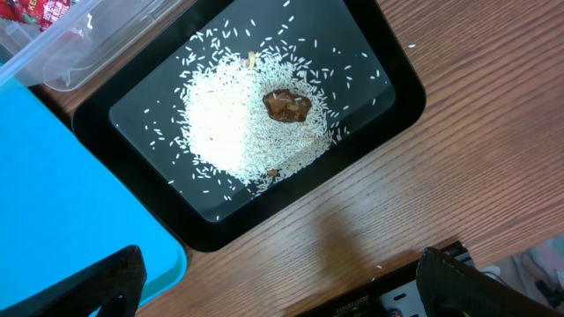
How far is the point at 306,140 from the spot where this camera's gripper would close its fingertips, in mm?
210

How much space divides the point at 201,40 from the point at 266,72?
66 millimetres

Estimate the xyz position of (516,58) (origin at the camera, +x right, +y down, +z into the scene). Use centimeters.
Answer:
(23.0, -9.6, 27.4)

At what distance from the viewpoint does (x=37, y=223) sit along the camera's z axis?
0.327 m

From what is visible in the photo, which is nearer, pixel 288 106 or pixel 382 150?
pixel 288 106

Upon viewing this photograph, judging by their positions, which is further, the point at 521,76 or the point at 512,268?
the point at 512,268

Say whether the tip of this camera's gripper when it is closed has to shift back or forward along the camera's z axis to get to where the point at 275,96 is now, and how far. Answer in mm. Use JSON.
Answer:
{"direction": "forward", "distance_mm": 170}

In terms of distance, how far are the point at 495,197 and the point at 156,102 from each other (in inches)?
15.29

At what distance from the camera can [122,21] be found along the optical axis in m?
0.247

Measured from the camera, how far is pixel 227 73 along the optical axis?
272mm

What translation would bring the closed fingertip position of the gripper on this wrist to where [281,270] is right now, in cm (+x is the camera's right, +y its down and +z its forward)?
(0.3, 10.9, 26.6)

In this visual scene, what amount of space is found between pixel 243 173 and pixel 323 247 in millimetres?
137

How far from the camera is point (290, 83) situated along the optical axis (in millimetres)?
276

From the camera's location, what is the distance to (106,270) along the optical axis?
2.96 inches

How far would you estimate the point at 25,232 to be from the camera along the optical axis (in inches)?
13.04

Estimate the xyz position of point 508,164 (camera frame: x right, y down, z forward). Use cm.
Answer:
(25.3, 0.8, 31.3)

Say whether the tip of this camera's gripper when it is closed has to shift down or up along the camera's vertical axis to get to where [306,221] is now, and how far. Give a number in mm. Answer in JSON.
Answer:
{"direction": "down", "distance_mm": 40}

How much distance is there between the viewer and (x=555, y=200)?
33.1 cm

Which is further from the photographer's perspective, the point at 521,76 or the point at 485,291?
the point at 521,76

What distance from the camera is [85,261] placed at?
347 millimetres

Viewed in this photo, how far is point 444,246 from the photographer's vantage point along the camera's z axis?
1.151 feet

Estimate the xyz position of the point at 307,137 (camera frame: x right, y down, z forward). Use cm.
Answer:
(2.8, -2.0, 29.5)

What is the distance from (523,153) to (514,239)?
0.374ft

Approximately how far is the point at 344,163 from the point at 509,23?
20.0 cm

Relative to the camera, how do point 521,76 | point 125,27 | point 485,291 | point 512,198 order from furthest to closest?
point 512,198, point 521,76, point 125,27, point 485,291

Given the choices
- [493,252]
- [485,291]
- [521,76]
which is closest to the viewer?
[485,291]
